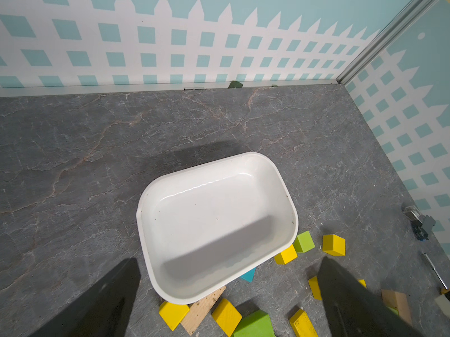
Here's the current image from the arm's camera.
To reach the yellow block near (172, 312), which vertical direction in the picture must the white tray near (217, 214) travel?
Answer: Down
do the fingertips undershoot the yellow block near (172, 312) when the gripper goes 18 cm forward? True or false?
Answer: False
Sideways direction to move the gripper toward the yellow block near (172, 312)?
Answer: Left
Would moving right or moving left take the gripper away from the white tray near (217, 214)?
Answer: Right
